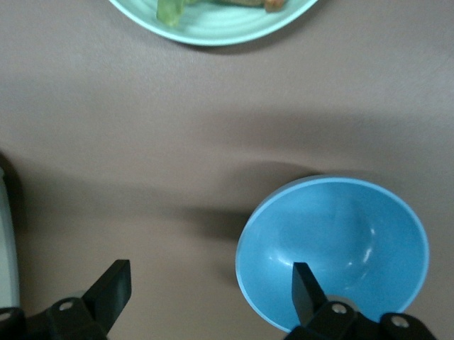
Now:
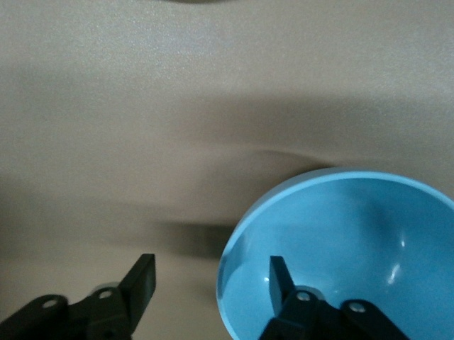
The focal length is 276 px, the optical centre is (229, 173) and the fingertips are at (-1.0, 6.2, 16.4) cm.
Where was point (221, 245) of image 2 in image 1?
[237, 231]
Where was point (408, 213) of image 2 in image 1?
[376, 209]
